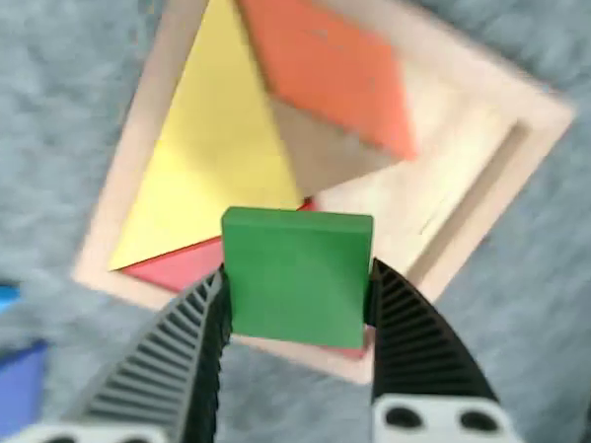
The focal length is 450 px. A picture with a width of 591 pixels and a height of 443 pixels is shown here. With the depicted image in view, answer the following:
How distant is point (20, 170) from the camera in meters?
0.156

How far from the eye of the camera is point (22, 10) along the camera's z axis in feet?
0.427

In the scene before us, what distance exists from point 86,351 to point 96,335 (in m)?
0.011

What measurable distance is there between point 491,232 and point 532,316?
0.045 metres

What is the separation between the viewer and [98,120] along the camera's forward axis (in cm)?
14.5

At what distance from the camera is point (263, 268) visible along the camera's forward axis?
113 millimetres

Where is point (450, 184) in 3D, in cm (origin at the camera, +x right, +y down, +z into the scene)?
(4.7, -1.1, 13.7)

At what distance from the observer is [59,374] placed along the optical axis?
0.202 meters

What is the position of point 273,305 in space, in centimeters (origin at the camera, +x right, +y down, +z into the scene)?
(-0.6, 2.2, 11.7)

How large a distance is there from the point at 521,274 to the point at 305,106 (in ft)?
0.314

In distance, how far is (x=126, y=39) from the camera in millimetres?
131

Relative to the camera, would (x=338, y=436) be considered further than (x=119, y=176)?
Yes

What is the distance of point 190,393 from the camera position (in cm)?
8.3

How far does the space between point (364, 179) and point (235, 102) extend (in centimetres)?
4.5

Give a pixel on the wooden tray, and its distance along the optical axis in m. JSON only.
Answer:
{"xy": [545, 111], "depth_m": 0.123}

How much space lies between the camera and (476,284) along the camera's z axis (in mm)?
160

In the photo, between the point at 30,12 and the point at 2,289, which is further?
the point at 2,289

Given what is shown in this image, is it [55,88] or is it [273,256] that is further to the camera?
[55,88]
